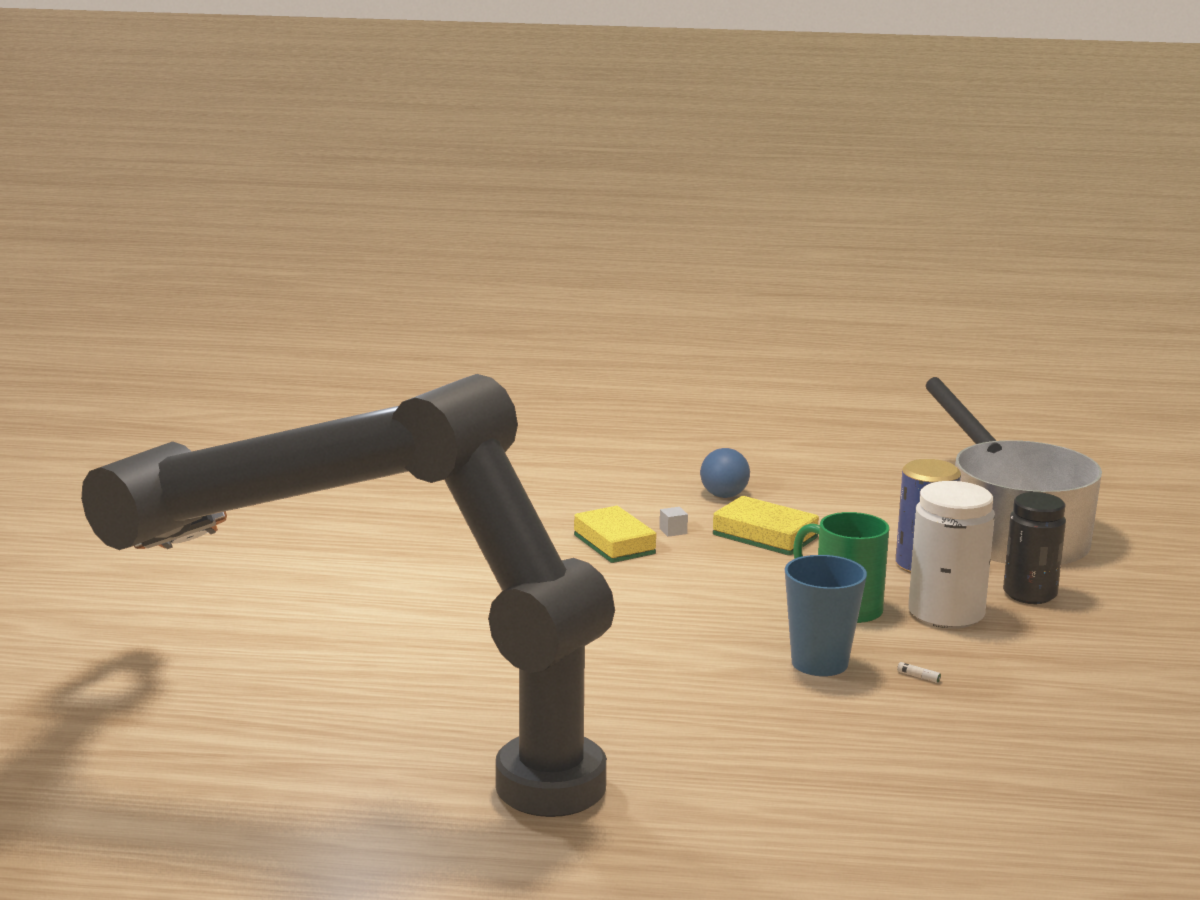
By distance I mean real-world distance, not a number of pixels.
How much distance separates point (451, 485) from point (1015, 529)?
73.3 centimetres

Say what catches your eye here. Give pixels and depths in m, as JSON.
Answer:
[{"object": "ball", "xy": [725, 472], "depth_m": 2.305}, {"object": "jar", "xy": [1034, 548], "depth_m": 2.031}]

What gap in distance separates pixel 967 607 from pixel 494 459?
642 millimetres

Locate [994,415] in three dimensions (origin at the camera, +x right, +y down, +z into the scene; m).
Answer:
(0.565, -0.049, 2.652)

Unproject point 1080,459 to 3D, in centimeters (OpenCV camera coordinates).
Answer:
(58.1, 1.1, 223.9)

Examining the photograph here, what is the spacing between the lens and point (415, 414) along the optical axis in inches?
62.51

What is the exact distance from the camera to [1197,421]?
264.1 cm

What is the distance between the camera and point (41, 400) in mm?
2651

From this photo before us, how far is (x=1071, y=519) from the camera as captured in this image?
214.3 cm

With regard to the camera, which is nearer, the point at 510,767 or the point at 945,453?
the point at 510,767

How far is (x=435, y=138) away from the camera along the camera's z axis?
14.722ft

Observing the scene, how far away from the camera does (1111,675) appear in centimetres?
190.3

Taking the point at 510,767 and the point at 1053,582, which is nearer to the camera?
the point at 510,767

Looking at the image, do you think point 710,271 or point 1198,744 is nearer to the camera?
point 1198,744

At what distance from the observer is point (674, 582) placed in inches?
82.70

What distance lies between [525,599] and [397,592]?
1.707 ft

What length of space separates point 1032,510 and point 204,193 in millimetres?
2365

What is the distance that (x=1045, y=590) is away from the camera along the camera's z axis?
2.05 meters
